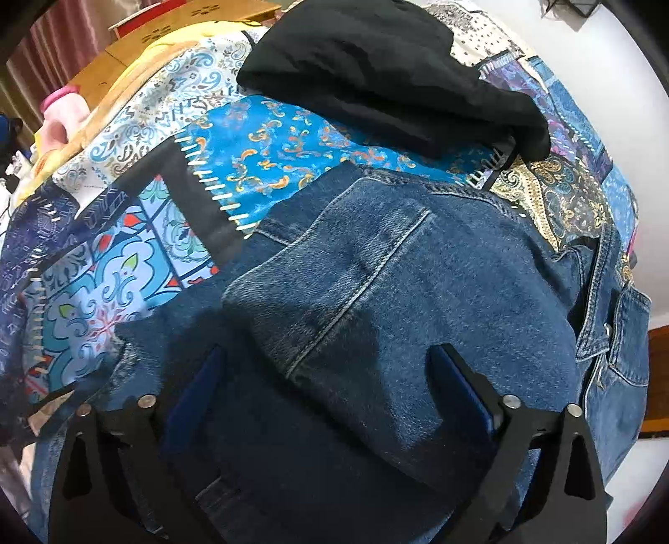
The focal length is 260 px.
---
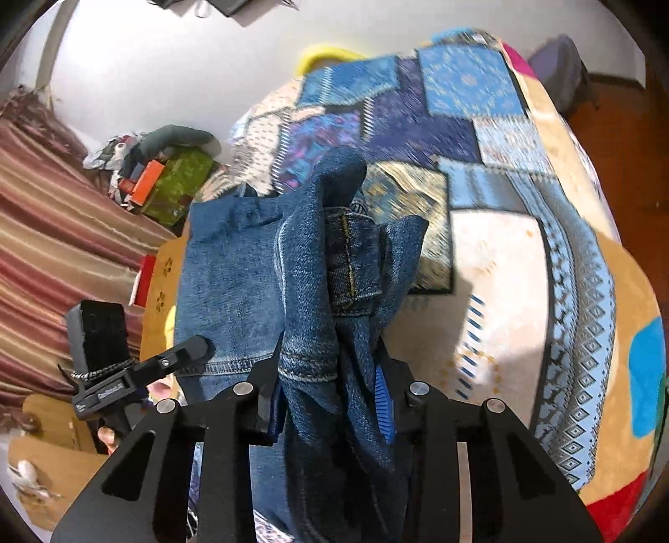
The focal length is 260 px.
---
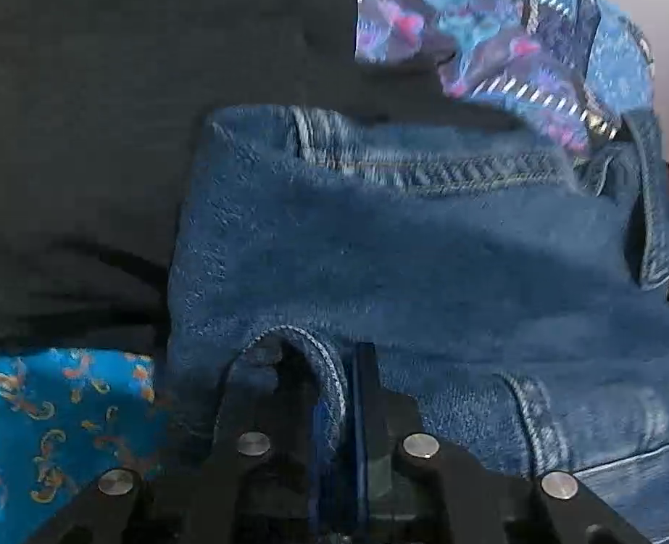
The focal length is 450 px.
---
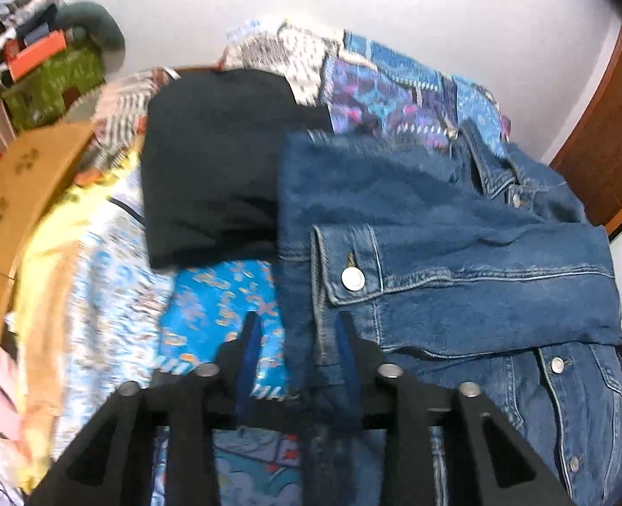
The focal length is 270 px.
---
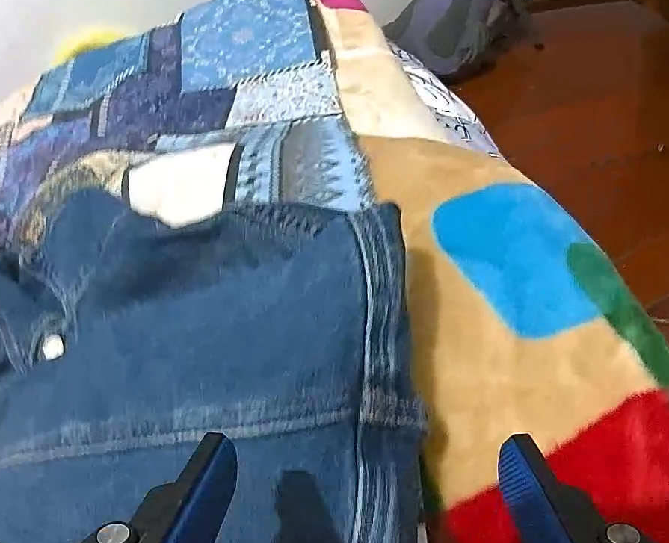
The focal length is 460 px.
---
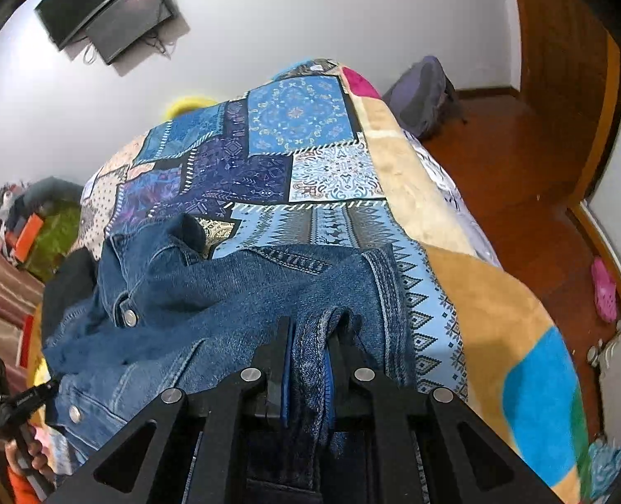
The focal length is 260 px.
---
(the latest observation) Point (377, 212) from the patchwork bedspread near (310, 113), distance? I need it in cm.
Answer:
27 cm
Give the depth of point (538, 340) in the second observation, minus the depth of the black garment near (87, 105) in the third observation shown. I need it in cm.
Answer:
4 cm
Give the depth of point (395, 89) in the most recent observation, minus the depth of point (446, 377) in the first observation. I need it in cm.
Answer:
89 cm
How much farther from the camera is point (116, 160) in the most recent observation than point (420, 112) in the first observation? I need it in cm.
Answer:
30 cm
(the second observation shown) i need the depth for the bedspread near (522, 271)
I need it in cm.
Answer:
16 cm
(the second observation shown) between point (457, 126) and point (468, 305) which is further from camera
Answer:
Point (457, 126)
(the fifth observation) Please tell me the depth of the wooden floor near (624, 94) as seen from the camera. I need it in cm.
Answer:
108 cm
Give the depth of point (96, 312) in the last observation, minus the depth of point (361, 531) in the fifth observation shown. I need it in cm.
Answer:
10 cm
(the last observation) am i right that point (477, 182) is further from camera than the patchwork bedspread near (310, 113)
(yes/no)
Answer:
Yes
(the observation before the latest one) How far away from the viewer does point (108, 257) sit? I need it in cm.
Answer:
25 cm
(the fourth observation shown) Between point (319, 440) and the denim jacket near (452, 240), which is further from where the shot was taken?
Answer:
The denim jacket near (452, 240)
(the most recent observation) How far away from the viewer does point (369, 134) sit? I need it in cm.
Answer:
40 cm
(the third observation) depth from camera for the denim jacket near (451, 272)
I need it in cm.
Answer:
12 cm
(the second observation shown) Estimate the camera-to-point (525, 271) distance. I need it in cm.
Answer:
16 cm
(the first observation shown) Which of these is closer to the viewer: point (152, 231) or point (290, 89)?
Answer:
Point (152, 231)
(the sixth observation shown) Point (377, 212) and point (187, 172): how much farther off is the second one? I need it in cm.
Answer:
14 cm
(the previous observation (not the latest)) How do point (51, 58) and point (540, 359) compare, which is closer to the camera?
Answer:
Point (540, 359)
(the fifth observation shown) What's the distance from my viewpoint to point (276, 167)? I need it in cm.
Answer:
29 cm
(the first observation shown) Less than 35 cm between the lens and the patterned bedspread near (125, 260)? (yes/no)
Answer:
Yes
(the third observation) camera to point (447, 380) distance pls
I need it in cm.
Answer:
12 cm
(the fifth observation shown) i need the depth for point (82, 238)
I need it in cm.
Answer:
27 cm
